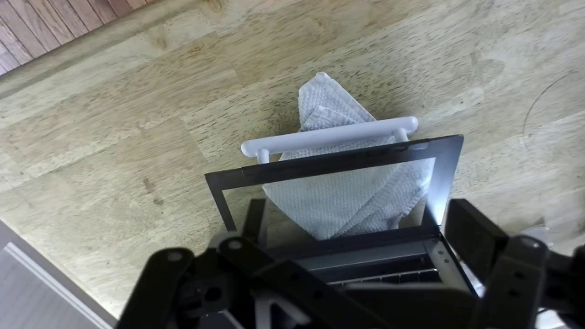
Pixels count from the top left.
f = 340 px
1. Roughly how far is the surface at (373, 130) from the surface at (366, 96) in the actual scene?
1. 6cm 2. 4cm
2
2. Can you tell how far the white bar handle near (329, 137) is from the camera?
1. 37cm 2. 5cm 3. 19cm 4. 10cm
1
3. How far from the camera would you say the surface at (545, 108) is?
1. 23cm 2. 13cm 3. 41cm 4. 71cm
3
4. What's the range from the camera to the surface at (366, 96)?
1. 81cm 2. 38cm
2
5. Out of the surface at (270, 154) and the surface at (182, 241), which is closer in?
1. the surface at (270, 154) 2. the surface at (182, 241)
1
6. What distance separates the surface at (182, 241) from the white bar handle near (329, 137)?
1. 26cm 2. 142cm 3. 81cm 4. 46cm
1
7. distance from camera to the surface at (44, 136)?
1. 38cm 2. 22cm
1
8. Depth to the surface at (34, 140), please.
1. 38cm 2. 22cm
1
